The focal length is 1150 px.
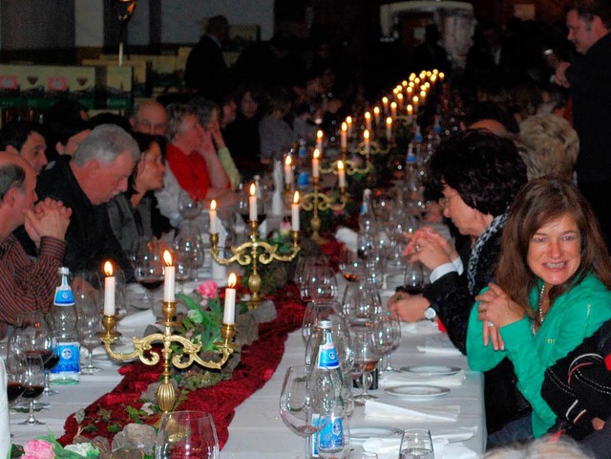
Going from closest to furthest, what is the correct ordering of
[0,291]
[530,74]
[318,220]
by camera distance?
1. [0,291]
2. [318,220]
3. [530,74]

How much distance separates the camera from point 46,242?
3.68m

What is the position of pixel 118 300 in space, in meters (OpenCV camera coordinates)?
(-0.53, 0.20, 3.25)

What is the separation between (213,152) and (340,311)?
4.39 metres

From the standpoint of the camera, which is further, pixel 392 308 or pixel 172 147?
pixel 172 147

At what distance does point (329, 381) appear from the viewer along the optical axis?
202 cm

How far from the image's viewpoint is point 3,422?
5.51 ft

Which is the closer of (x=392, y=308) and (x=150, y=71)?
(x=392, y=308)

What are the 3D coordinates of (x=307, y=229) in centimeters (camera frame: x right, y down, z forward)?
(1, 0, 499)

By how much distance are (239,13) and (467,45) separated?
828 cm

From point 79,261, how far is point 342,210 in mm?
1562

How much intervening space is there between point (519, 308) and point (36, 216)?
5.29 feet

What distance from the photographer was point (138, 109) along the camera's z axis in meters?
6.86

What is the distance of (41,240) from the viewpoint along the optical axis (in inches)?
145

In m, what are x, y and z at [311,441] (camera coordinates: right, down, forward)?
(0.01, 0.38, 2.08)

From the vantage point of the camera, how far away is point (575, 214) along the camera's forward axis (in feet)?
9.67

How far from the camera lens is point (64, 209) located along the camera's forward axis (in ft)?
12.3

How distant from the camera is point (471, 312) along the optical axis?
3.17m

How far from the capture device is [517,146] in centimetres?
407

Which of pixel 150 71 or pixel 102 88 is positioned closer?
pixel 102 88

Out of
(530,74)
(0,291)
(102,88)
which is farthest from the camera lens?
(530,74)

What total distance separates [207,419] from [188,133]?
5.00 metres

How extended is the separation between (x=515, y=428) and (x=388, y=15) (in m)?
20.4
